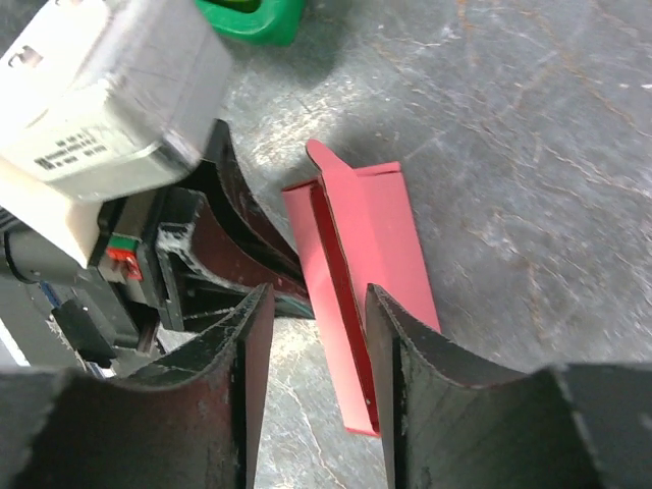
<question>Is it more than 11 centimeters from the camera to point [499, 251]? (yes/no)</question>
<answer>yes</answer>
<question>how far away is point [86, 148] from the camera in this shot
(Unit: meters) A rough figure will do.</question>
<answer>roughly 0.08 meters</answer>
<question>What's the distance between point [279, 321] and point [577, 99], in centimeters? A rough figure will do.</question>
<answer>roughly 23 centimeters</answer>
